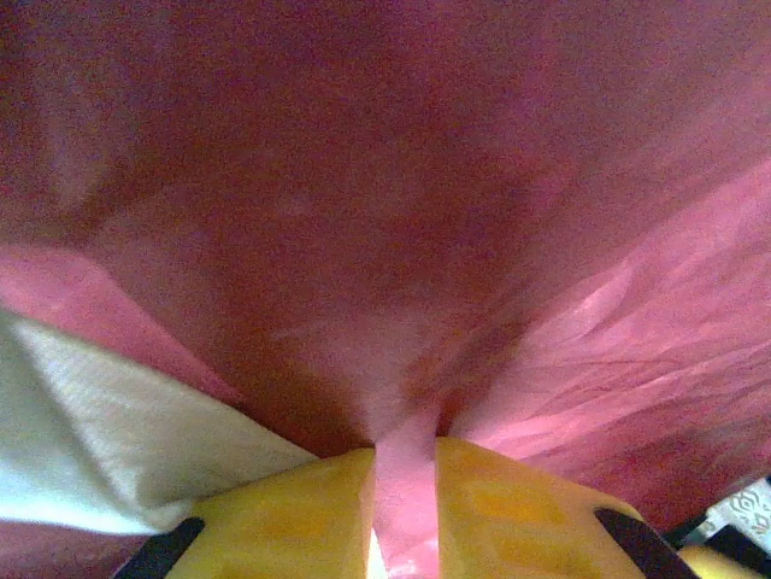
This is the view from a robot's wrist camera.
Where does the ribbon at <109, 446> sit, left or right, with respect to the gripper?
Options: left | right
left
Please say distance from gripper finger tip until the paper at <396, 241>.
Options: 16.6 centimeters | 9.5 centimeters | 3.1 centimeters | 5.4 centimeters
5.4 centimeters
